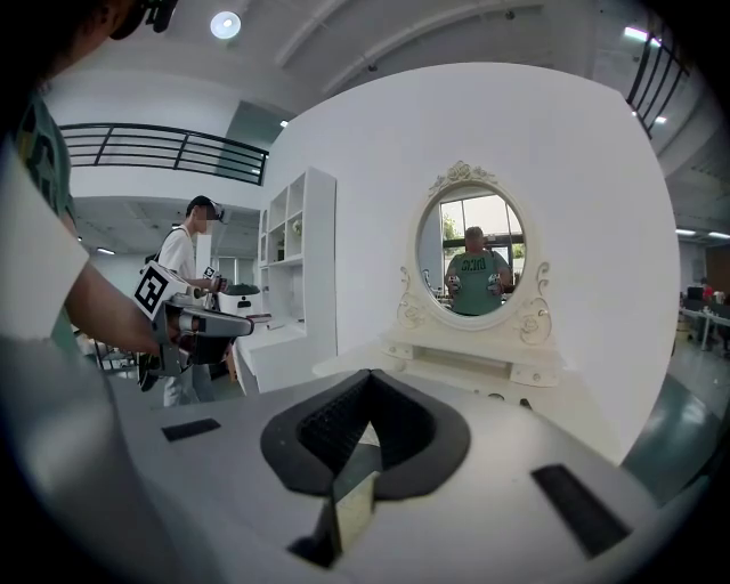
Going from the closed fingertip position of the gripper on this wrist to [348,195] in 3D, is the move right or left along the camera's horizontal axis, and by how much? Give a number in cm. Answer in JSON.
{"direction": "left", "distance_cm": 12.6}

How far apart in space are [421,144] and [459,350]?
0.944 metres

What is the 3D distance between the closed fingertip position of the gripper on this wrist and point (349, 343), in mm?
1032

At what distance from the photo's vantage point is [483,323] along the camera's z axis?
1.904 ft

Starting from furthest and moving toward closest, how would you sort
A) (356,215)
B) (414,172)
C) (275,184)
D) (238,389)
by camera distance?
(275,184)
(238,389)
(356,215)
(414,172)

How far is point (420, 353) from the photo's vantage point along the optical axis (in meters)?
0.704

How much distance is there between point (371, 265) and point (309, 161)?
4.277 feet

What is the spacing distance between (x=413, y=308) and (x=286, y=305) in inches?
48.35

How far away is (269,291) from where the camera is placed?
4.573ft

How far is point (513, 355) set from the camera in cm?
44.8

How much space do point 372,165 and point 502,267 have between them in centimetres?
87.9

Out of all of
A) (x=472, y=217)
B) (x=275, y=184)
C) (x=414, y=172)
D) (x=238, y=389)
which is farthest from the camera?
(x=275, y=184)

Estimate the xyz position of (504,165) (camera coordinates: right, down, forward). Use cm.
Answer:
(51.6, -46.7, 46.5)

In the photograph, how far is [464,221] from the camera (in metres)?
0.630

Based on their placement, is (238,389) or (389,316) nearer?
(389,316)

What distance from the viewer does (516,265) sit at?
0.512 meters

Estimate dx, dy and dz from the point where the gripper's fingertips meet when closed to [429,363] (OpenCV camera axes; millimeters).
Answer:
(252, 249, 534)

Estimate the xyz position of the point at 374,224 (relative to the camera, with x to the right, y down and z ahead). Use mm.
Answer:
(32, -354, 906)

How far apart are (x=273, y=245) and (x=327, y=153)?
0.906 meters

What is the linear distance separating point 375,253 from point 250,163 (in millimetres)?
3071

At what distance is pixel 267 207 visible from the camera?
1413 millimetres

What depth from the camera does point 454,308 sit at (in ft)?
2.191

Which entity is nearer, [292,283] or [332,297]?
[332,297]

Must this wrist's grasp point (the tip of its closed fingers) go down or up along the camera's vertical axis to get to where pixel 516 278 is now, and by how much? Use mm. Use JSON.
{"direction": "up", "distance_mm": 89}

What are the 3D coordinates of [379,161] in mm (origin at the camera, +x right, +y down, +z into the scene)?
(60, -736, 859)

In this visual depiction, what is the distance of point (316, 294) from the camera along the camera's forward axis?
1.046 meters

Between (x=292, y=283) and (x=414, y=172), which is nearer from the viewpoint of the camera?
(x=414, y=172)
